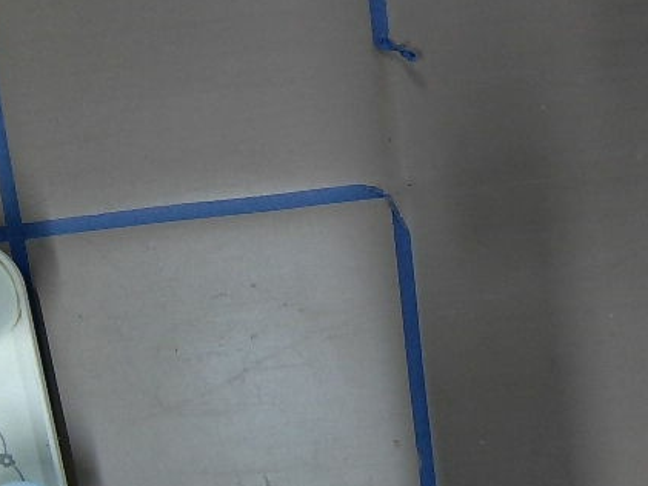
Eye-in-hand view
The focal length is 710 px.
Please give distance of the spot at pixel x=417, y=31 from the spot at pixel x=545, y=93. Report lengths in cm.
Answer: 8.5 centimetres.
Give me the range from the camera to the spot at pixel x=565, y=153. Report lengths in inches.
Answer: 16.8 inches.
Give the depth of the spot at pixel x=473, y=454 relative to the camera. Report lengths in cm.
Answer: 45.0 centimetres.
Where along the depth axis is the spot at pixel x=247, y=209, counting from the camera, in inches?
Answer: 17.7 inches.
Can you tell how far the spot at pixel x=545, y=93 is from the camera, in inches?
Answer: 16.8 inches.
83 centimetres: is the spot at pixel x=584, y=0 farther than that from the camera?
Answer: No.
